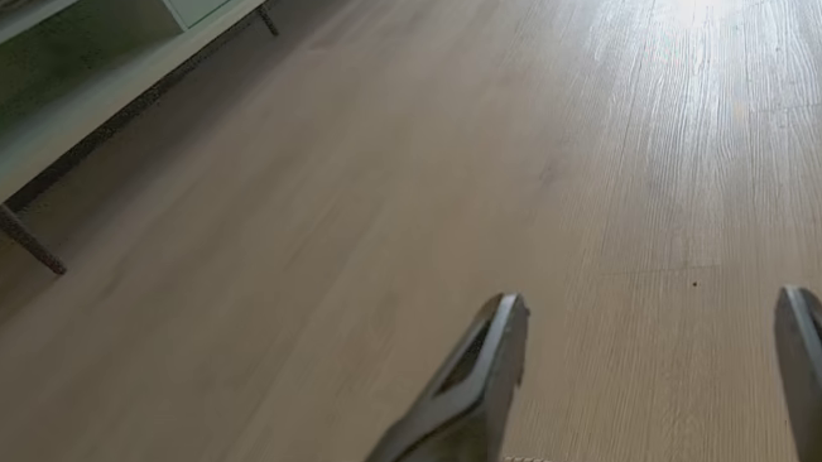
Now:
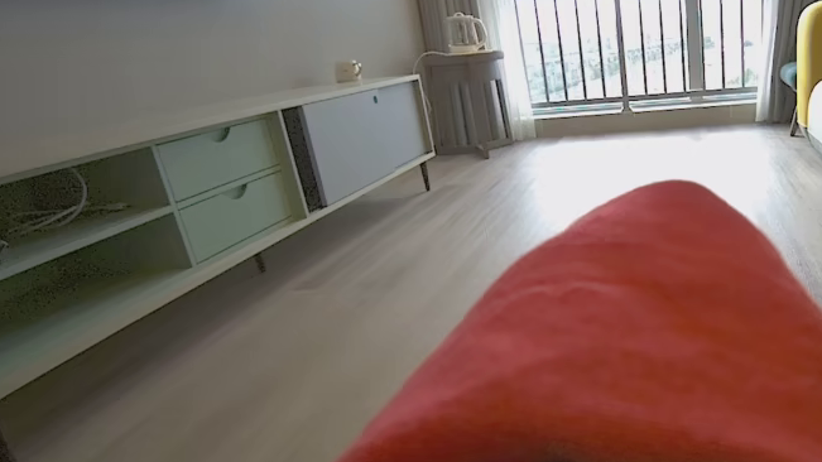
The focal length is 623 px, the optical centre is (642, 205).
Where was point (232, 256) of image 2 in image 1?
[227, 16]
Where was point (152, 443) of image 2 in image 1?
[191, 219]
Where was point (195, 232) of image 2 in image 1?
out of view
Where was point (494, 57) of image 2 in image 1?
out of view
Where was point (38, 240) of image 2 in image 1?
out of view
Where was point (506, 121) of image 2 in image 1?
out of view
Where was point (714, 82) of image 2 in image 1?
out of view
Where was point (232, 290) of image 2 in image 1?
[253, 56]
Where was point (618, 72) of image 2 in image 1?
out of view
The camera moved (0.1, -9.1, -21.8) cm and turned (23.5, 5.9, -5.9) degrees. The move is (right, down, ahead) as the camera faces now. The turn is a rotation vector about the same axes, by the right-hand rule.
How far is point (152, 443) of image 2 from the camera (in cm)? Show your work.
In image 1: (191, 219)
Lens distortion: too large to triangulate
Estimated depth: about 109.7 cm
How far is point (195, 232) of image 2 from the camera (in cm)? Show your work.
In image 1: out of view, so can't triangulate
Estimated depth: about 144.6 cm
